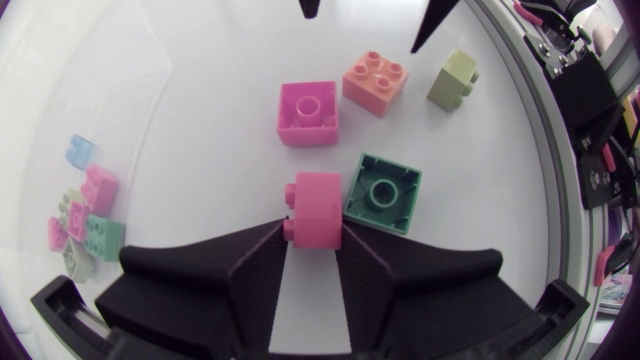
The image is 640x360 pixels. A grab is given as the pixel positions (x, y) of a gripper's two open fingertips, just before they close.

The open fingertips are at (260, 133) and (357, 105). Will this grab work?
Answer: Yes

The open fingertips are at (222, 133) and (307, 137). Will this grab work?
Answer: No

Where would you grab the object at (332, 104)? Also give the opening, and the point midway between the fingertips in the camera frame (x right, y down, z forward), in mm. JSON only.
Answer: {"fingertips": [[267, 123], [355, 120]], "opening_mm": 53, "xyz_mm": [0, -25, 132]}

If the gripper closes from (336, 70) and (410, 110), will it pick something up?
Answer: Yes

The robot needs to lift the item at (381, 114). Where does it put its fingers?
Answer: [[339, 67], [410, 108]]

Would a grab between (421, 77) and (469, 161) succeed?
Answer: No

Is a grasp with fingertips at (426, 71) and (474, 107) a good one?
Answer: Yes

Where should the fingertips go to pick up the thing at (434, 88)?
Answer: [[424, 70], [476, 110]]

